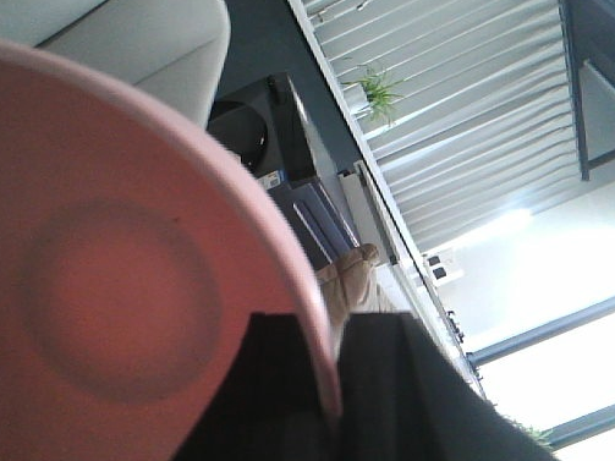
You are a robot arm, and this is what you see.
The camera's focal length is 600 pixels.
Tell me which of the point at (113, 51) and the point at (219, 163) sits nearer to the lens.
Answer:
the point at (219, 163)
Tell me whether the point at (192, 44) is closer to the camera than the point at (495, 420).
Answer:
no
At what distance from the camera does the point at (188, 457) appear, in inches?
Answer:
3.3 inches
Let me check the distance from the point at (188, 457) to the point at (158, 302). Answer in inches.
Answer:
3.6 inches
